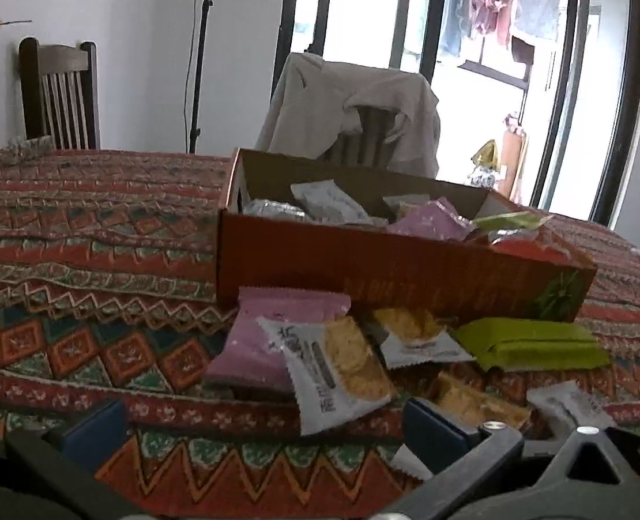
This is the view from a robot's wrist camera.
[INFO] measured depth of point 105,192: 48.7 cm
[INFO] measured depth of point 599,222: 257.3 cm
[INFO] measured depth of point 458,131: 369.8 cm
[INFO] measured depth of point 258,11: 175.8 cm
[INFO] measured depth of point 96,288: 28.8 cm
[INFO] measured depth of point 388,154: 130.8 cm
